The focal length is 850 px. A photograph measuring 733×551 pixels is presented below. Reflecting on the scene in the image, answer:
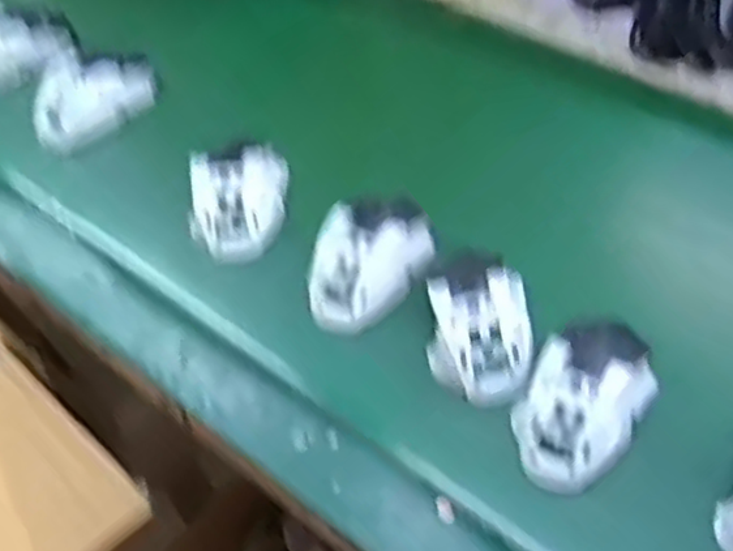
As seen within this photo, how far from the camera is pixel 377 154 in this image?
796mm

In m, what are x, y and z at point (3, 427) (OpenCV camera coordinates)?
(-0.267, 0.116, 0.677)

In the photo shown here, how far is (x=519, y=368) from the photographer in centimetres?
51.9

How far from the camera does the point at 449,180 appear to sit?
2.501 ft

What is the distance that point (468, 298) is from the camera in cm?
53.4

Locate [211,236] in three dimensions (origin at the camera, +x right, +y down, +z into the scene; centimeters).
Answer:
(-10.8, -2.6, 64.7)

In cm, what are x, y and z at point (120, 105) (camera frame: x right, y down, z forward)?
(-20.4, -14.3, 77.8)

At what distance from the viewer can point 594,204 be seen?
69.8 centimetres

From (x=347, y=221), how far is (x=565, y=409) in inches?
8.04

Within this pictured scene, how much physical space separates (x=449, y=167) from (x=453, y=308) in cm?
25.5

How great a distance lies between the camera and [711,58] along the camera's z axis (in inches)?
27.33

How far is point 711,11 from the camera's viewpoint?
0.714 meters

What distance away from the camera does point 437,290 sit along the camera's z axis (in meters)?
0.548

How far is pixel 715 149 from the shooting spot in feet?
2.057

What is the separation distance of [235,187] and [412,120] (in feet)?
0.694

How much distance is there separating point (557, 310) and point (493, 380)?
0.792 feet
